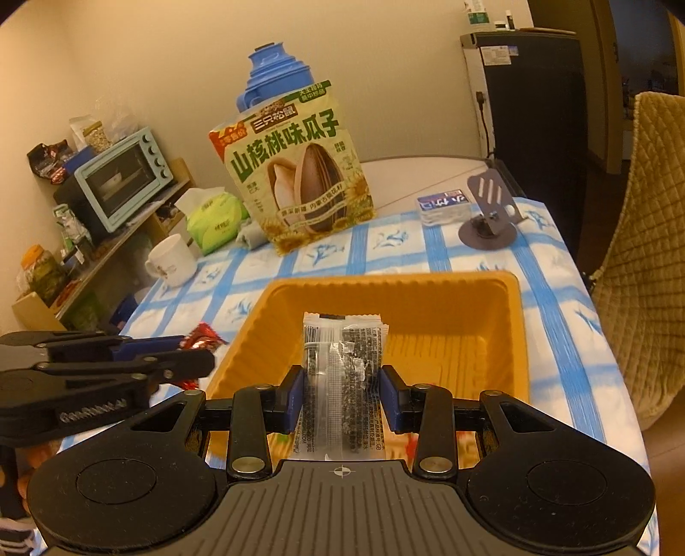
[INFO] point [373, 63] distance from lens: 34 in
[INFO] point [416, 120]–point [545, 290] distance: 36 in
[INFO] farther from viewpoint point [193, 400] vs point [131, 231]: point [131, 231]
[INFO] larger camera distance point [545, 290] or point [416, 120]: point [416, 120]
[INFO] estimated 3D distance, point [131, 231] to point [193, 400]: 47 in
[INFO] depth of point [537, 72]: 21 in
[INFO] camera depth of point [239, 36]: 33 in
